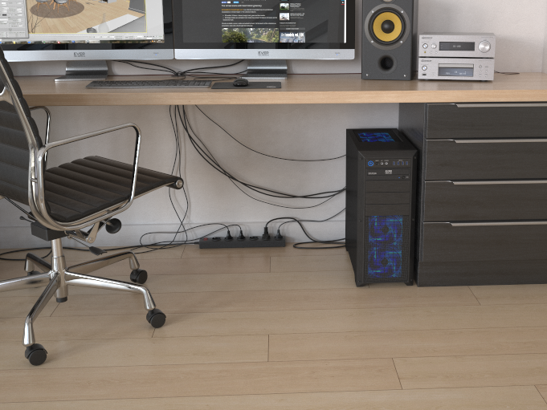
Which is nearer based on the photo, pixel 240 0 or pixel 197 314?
pixel 197 314

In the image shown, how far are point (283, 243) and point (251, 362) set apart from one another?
3.34 ft

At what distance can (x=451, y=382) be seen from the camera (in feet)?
6.62

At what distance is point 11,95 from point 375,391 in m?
1.30

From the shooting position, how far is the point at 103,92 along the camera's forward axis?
245 cm

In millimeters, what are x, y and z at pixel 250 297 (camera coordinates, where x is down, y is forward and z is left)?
(336, 2627, 83)

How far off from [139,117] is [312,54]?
80 centimetres

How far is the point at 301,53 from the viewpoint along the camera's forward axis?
279cm

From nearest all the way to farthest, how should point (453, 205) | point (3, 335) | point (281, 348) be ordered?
point (281, 348)
point (3, 335)
point (453, 205)

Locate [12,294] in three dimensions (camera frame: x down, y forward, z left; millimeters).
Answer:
(327, 2715, 960)

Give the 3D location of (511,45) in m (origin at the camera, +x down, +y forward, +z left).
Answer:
(-0.68, 2.96, -1.01)

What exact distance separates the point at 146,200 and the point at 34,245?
53 cm

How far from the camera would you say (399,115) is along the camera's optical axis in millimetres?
2970

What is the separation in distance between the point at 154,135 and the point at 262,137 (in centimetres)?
46

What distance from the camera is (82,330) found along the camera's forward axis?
94.8 inches

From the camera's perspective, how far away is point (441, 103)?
245 centimetres

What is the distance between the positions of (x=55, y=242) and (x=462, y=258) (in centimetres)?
143

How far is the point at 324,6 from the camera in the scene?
2.75m

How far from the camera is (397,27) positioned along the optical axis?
2.69 metres

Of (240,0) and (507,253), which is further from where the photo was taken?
(240,0)

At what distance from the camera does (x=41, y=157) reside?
202 centimetres

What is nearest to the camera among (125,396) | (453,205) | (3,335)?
(125,396)

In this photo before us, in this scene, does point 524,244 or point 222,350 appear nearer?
point 222,350
